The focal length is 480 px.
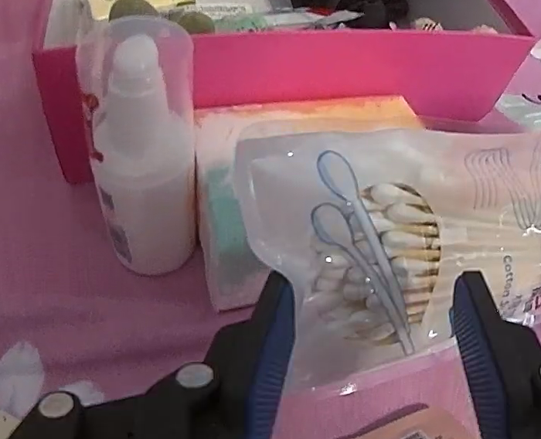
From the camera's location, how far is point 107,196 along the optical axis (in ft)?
0.586

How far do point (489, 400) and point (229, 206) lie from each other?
0.415 feet

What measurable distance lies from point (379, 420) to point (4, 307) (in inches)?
6.88

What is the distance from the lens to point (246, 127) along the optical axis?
0.684 feet

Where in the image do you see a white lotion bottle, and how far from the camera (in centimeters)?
[146, 175], 16.5 centimeters

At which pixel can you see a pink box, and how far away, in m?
(285,67), 0.205 m

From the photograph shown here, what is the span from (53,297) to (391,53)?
7.75 inches

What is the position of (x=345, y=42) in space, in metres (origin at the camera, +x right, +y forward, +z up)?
(0.032, 0.202, 0.080)

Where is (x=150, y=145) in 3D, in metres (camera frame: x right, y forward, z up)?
(-0.042, 0.159, 0.024)

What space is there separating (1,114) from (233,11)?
0.600ft

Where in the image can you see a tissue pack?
[308,121]

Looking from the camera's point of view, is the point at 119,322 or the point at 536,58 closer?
the point at 119,322

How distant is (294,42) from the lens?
195 mm

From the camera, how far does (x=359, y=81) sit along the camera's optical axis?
225mm

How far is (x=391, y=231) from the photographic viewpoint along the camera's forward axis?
4.41 inches

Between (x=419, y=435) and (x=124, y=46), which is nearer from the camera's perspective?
(x=124, y=46)

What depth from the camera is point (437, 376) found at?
0.199 m

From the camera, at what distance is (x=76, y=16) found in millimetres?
279

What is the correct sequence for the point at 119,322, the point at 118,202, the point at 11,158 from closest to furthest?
the point at 118,202, the point at 119,322, the point at 11,158

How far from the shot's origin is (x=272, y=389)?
0.285 feet
